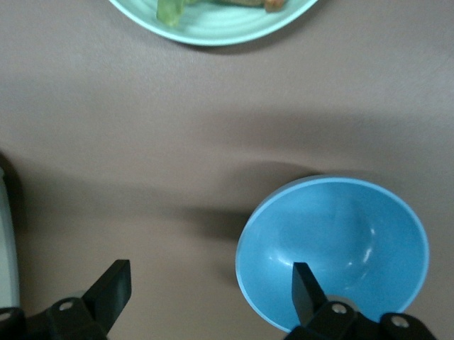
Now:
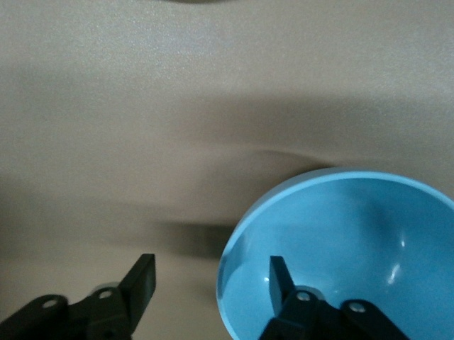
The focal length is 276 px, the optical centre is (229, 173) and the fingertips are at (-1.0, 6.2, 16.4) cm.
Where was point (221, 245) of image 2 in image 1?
[237, 231]
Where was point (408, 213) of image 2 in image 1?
[376, 209]
